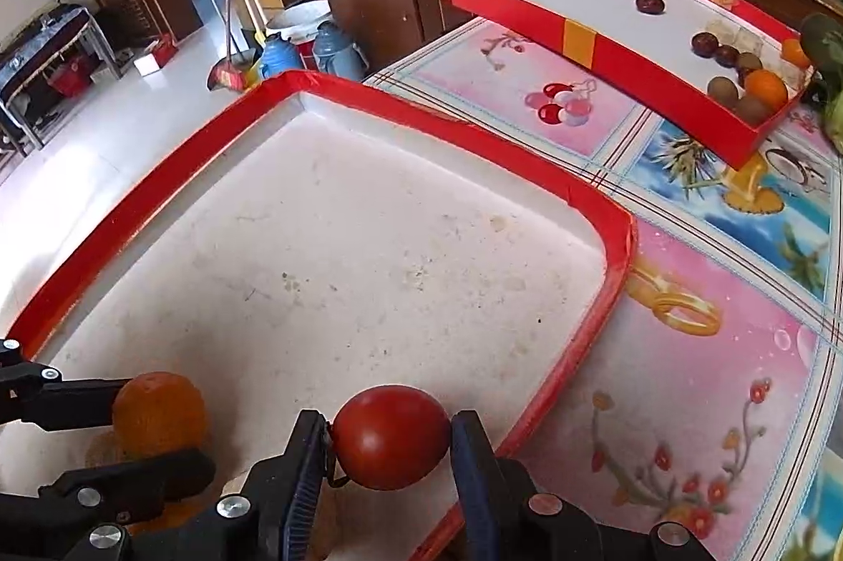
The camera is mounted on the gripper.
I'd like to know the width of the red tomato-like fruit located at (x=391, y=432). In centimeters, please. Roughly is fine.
3 centimeters, roughly.

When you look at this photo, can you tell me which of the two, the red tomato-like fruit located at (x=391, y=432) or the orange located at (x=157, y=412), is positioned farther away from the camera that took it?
the orange

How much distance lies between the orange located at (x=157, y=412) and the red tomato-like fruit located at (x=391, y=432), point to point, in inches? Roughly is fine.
It comes to 3 inches.

